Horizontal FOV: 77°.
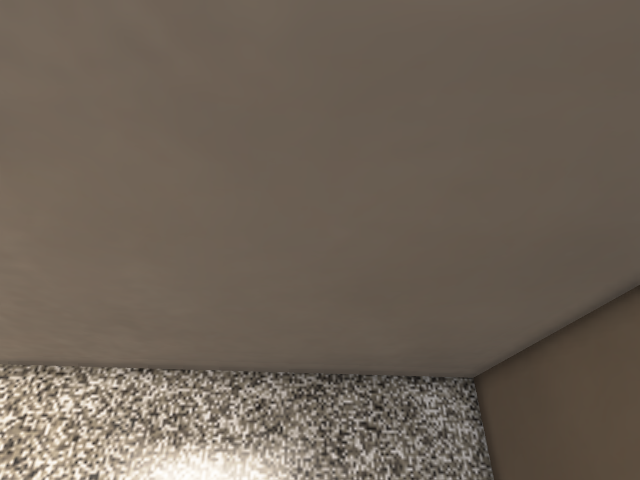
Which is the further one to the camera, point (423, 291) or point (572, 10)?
point (423, 291)

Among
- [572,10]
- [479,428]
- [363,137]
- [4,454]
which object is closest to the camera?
[572,10]

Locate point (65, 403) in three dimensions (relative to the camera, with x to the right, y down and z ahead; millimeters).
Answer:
(-512, 329, 813)

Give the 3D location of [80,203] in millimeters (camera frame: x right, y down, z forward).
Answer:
(-228, -35, 385)

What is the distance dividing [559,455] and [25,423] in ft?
3.19

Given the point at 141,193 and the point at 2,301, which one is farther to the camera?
the point at 2,301

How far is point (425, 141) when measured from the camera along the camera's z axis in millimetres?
321

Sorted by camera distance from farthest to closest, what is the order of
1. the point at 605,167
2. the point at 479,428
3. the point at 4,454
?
the point at 479,428 → the point at 4,454 → the point at 605,167

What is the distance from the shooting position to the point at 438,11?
23.5 cm

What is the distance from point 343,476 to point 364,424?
108 mm

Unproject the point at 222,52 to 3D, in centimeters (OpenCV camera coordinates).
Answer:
(-6.2, -11.8, 25.6)

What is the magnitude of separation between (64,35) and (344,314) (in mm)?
485

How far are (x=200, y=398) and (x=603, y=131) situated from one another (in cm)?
82.8

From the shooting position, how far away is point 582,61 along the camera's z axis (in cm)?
26.2

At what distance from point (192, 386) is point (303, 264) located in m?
0.53

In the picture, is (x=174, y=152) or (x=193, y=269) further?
(x=193, y=269)

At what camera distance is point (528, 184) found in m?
0.36

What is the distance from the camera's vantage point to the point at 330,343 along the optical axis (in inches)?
29.01

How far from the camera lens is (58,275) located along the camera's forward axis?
1.666 feet

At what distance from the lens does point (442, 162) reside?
34.1 centimetres

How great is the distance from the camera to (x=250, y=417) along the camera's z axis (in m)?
0.84

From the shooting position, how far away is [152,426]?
81.2 centimetres

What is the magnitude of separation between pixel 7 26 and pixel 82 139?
3.54 inches
